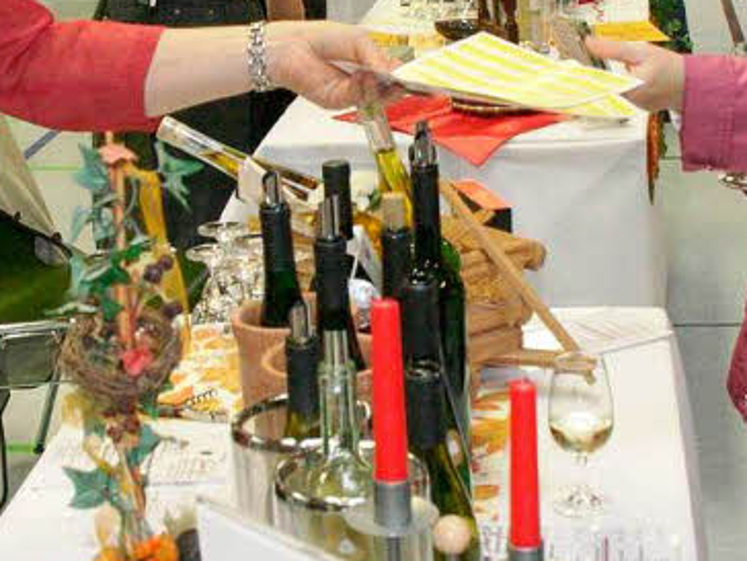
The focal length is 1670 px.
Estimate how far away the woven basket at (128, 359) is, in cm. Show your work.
Opposite edges: (59, 357), (181, 357)
Real size ≈ 10.4 cm
Apparent size = 181 - 59 = 122 px
Depth = focal length × real size / apparent size = 1670 × 10.4 / 122 = 142.4 cm
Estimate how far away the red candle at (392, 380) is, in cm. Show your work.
Opposite edges: (384, 298), (392, 484)
Real size ≈ 11.4 cm
Apparent size = √((392 - 384)² + (484 - 298)²) = 186 px
Depth = focal length × real size / apparent size = 1670 × 11.4 / 186 = 102.4 cm
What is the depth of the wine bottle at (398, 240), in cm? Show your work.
Opposite edges: (394, 195), (398, 299)
Real size ≈ 10.0 cm
Apparent size = √((398 - 394)² + (299 - 195)²) = 104 px
Depth = focal length × real size / apparent size = 1670 × 10.0 / 104 = 160.6 cm
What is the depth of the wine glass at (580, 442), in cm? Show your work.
Opposite edges: (580, 355), (580, 519)
Real size ≈ 18.1 cm
Apparent size = 519 - 355 = 164 px
Depth = focal length × real size / apparent size = 1670 × 18.1 / 164 = 184.3 cm
